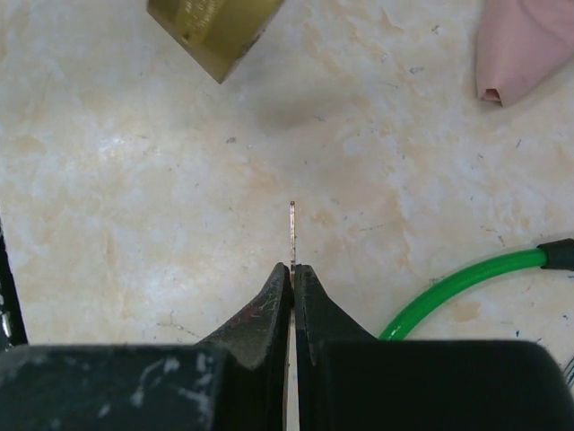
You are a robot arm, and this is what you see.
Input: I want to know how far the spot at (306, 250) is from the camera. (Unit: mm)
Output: 261
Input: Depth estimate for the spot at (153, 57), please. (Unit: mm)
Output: 288
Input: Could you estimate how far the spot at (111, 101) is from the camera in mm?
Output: 283
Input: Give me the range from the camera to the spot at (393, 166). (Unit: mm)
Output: 269
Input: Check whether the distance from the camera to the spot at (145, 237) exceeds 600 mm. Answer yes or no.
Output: No.
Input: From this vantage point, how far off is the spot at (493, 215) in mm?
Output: 261
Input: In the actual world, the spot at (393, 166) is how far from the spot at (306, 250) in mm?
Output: 85
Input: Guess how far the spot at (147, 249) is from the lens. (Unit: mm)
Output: 264
